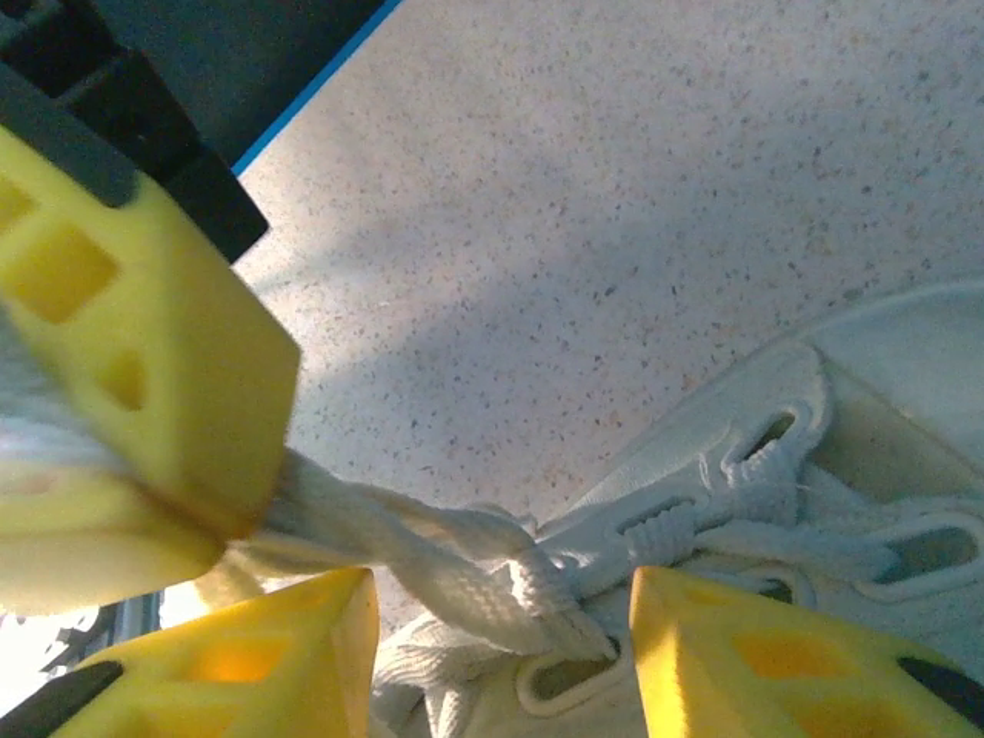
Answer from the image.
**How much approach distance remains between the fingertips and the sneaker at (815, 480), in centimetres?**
3.3 cm from the fingertips.

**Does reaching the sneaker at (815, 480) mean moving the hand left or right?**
Right, as far as I can tell.

